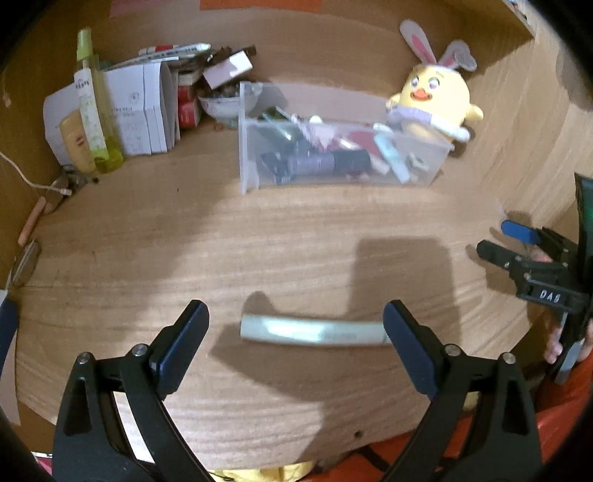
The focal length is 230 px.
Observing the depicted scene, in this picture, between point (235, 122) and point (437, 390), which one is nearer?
point (437, 390)

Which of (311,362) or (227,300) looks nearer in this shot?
(311,362)

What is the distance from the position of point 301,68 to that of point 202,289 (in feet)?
1.347

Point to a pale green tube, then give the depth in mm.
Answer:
[311, 330], 131 mm

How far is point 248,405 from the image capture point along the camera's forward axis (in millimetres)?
109

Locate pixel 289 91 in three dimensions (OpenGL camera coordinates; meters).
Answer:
(-0.010, 0.215, -0.279)

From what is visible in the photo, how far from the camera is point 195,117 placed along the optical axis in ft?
0.933

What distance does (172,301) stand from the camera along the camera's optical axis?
144mm

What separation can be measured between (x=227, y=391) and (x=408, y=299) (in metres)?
0.152

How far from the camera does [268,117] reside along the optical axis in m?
0.238

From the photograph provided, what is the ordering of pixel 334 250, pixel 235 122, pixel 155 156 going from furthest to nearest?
pixel 235 122, pixel 155 156, pixel 334 250

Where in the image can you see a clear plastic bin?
[248,166]

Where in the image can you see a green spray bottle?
(92, 107)

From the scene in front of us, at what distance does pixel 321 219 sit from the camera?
21.2 cm

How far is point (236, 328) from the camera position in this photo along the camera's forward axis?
140 mm

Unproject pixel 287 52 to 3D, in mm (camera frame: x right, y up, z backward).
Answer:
(-17, 339, -307)

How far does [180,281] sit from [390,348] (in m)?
0.162

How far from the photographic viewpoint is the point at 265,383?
4.68 inches

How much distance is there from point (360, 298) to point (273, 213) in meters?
0.108

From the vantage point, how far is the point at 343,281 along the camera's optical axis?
0.172 meters
